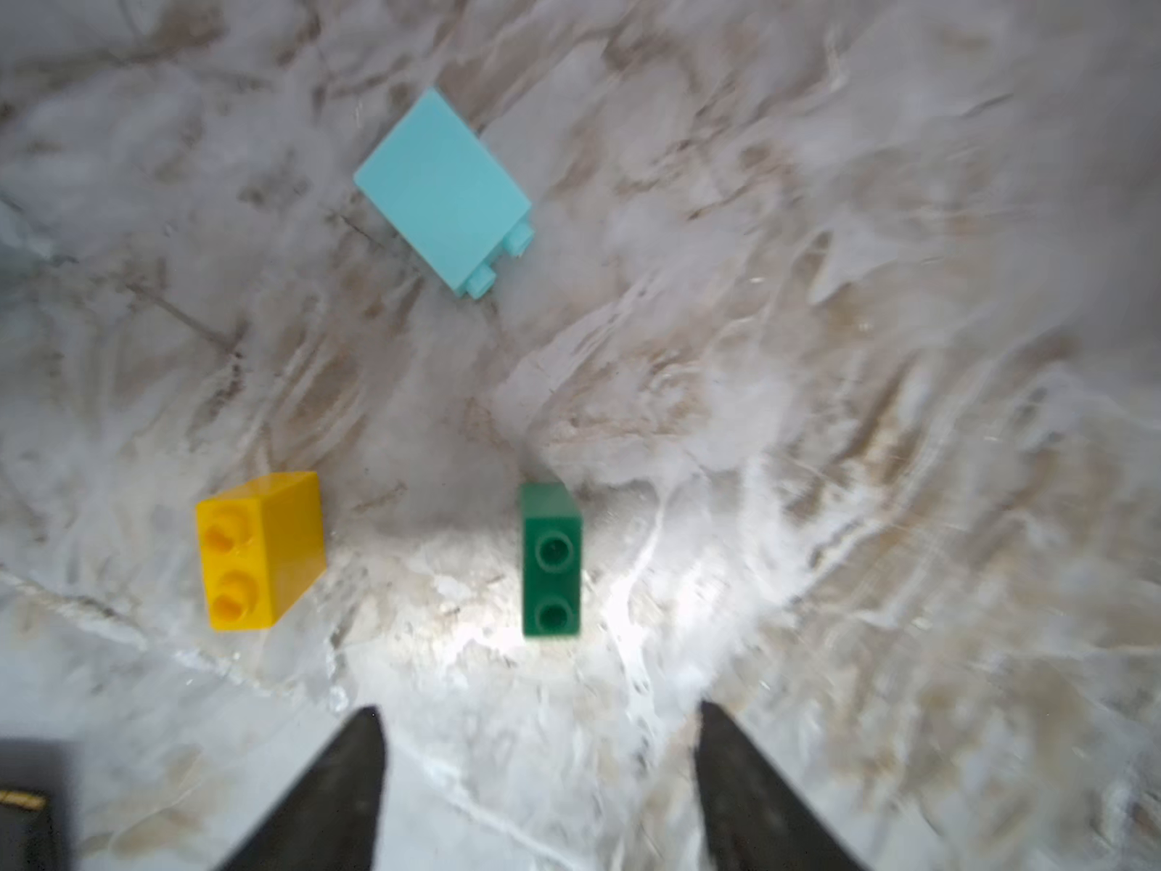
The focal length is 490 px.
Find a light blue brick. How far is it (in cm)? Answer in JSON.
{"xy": [440, 189], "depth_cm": 13.9}
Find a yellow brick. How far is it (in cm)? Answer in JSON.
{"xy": [260, 551], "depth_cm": 12.5}
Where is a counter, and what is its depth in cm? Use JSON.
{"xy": [908, 377], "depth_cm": 17.3}
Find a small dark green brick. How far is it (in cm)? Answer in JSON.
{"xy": [553, 562], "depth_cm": 12.5}
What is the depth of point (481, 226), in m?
0.141
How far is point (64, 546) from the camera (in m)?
0.159
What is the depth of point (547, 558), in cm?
12.6
